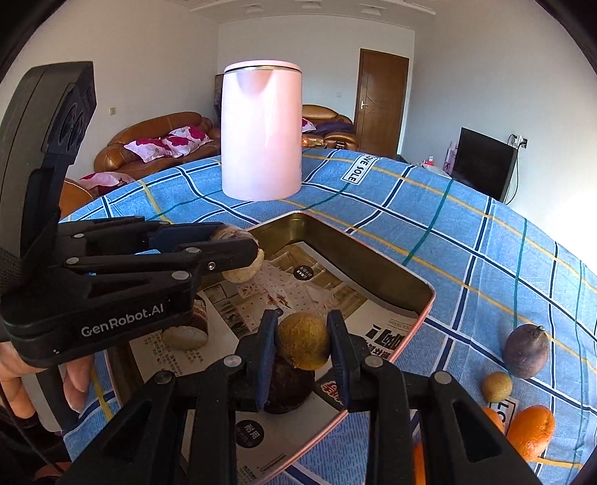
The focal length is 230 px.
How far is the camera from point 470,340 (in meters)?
0.149

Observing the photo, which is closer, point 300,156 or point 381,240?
point 381,240

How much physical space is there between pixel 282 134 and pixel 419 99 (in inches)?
149.47

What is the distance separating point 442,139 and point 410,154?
119.7 centimetres

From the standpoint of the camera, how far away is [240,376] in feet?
0.224

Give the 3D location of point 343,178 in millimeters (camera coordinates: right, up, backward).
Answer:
(79, 112, -392)

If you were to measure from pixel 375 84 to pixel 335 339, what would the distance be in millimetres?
4472

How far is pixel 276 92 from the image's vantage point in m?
0.268

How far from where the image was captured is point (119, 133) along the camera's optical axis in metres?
1.798

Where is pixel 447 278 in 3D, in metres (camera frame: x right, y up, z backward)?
(0.166, -0.037, -0.218)

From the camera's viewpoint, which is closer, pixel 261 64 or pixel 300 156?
pixel 261 64

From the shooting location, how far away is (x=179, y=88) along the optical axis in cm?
263.3

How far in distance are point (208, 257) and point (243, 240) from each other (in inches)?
1.07

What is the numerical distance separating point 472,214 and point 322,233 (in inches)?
10.11

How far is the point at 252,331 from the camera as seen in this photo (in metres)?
0.161

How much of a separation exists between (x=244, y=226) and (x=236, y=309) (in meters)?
0.127

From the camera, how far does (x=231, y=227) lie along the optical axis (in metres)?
0.156

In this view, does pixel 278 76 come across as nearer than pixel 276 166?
Yes

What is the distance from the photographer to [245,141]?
1.005 feet

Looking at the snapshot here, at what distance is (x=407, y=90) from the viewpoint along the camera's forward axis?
3192mm

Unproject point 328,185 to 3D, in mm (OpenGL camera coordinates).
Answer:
(52, 99, -391)

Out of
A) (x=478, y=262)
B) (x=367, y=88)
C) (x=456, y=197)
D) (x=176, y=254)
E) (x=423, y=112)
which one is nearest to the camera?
(x=176, y=254)

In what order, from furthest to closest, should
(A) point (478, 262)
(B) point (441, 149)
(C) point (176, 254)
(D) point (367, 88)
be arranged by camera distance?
(D) point (367, 88), (B) point (441, 149), (A) point (478, 262), (C) point (176, 254)
